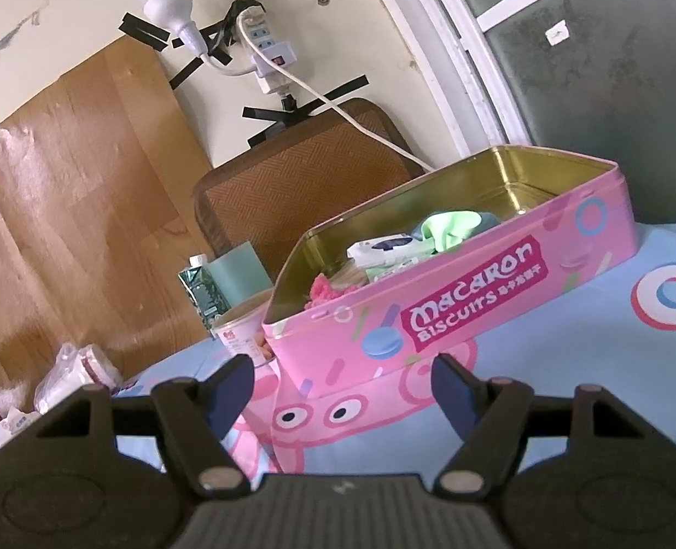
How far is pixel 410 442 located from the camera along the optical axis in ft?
0.693

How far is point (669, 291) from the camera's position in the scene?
0.197 meters

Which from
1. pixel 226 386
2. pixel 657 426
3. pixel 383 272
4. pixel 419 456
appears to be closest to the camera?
pixel 226 386

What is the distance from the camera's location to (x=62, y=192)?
578mm

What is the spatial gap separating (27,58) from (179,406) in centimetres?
82.6

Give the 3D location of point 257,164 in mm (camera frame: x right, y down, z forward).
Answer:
(-128, -174, 622)

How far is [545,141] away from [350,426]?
46.0 centimetres

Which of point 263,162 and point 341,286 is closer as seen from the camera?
point 341,286

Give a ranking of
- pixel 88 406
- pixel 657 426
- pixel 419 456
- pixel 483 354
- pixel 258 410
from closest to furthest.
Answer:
pixel 88 406, pixel 657 426, pixel 419 456, pixel 483 354, pixel 258 410

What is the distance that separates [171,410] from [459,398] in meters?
0.072

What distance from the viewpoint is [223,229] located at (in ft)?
2.086

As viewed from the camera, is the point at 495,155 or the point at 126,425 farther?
the point at 495,155

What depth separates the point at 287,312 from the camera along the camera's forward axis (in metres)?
0.348

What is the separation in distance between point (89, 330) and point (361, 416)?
60.7 cm

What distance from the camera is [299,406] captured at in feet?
0.973

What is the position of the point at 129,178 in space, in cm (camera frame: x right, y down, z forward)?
(-34.3, -15.6, 59.5)

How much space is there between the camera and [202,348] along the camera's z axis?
57.3 centimetres

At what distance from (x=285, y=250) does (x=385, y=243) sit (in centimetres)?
25.9

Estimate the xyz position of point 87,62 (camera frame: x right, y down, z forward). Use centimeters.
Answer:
(-43.9, -36.6, 54.0)

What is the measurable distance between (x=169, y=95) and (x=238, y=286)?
1.080 ft

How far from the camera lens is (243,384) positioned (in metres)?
0.121

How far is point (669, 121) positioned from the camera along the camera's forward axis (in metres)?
0.269

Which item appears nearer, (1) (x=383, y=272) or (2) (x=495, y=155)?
(1) (x=383, y=272)
